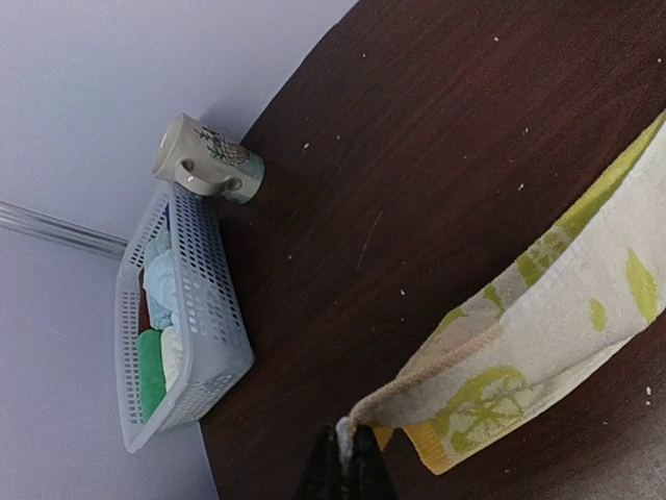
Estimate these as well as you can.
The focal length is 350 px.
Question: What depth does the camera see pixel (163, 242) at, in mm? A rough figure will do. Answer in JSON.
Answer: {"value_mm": 485}

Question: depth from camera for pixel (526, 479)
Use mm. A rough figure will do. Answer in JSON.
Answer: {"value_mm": 171}

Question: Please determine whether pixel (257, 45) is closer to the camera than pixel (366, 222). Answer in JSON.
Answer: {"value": false}

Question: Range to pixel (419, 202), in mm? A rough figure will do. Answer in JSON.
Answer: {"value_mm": 283}

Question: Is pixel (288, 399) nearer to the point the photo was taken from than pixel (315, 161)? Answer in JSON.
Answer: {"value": true}

